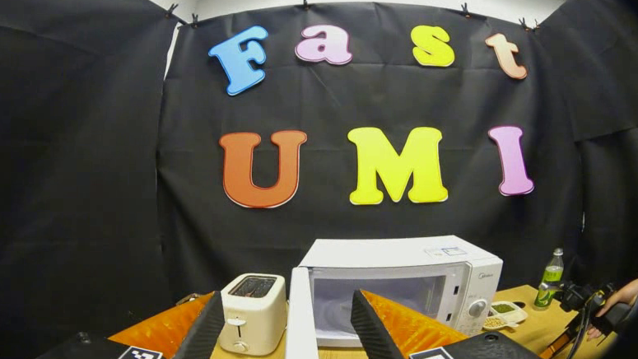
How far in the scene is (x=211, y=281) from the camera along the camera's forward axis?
31.60 inches

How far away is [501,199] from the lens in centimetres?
75.2

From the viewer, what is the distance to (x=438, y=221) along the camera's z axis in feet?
2.600

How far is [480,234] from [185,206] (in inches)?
39.11

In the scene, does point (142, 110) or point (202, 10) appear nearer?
point (142, 110)

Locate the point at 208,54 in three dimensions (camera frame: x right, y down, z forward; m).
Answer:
(-0.442, -0.587, 0.900)

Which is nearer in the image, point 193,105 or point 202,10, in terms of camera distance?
point 193,105

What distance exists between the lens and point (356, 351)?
42.5cm

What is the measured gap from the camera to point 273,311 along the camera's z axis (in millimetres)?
436

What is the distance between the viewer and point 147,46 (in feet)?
2.366

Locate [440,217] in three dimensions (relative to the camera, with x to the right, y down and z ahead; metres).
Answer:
(0.399, 0.141, 0.793)

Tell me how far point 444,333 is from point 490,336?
23 mm

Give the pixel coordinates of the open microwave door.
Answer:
(301, 352)

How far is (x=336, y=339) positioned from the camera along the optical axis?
1.370ft

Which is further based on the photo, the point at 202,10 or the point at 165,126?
the point at 202,10

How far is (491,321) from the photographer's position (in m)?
0.455

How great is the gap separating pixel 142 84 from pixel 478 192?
1.237m

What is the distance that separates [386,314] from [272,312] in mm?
396
